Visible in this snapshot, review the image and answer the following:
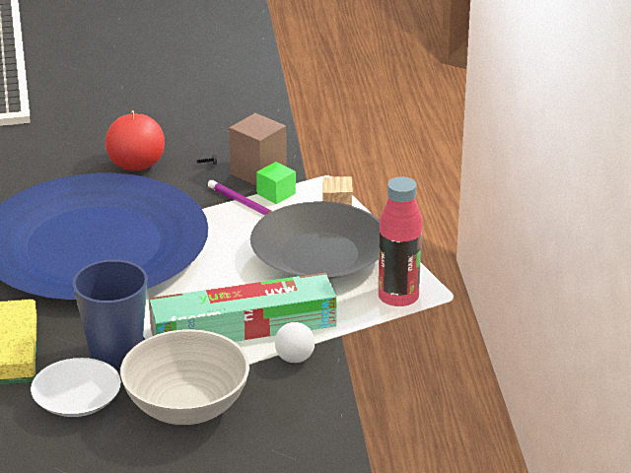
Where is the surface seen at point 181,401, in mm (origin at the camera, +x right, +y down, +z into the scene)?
(-134, 166, 1670)

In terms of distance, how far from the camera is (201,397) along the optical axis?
1675 millimetres

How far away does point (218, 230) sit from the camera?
76.37 inches

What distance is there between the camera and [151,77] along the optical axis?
2257 millimetres

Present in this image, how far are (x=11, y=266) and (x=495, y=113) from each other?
3.217 ft

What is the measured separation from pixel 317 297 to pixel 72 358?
265mm

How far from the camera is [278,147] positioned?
2017mm

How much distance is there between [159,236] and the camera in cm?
192.0

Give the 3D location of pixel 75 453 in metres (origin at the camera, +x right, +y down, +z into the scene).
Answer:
(-0.232, 0.210, 1.612)

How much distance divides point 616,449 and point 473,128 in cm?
86.6

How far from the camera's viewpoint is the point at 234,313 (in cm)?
173.9

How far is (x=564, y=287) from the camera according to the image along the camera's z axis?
87.54 inches

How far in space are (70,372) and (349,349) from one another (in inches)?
44.04

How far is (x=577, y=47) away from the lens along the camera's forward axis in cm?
207.7

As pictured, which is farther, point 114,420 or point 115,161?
point 115,161

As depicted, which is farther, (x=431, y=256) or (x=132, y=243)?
(x=431, y=256)

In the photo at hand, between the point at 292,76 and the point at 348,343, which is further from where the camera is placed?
the point at 292,76
